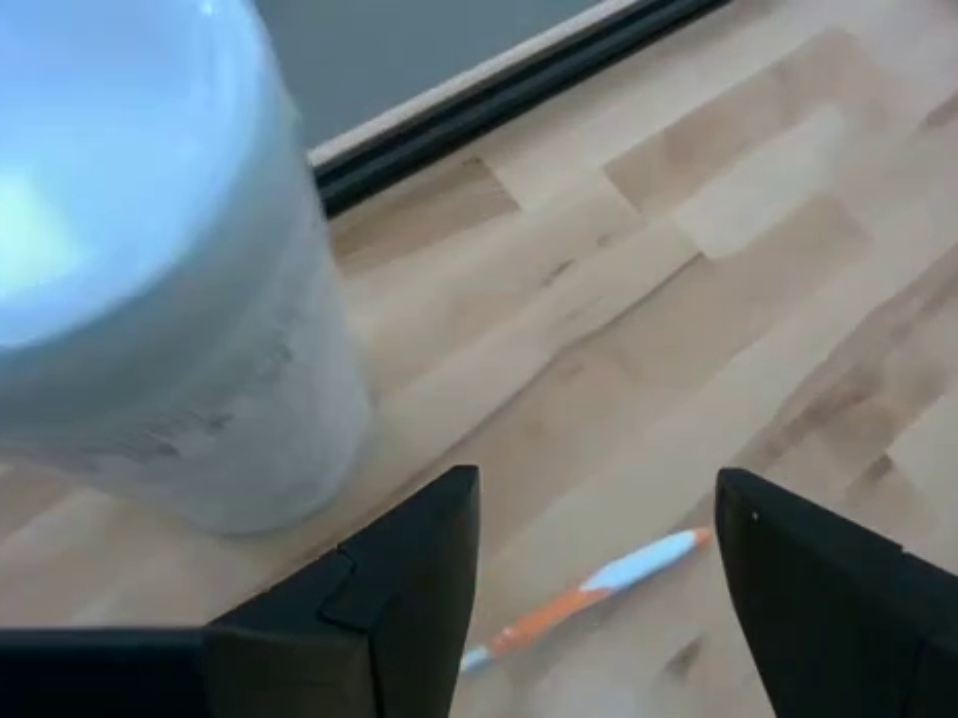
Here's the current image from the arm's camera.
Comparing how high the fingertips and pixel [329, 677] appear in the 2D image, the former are higher.
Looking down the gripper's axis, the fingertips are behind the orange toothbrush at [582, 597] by 15.0 cm.
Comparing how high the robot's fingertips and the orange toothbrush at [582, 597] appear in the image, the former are higher.
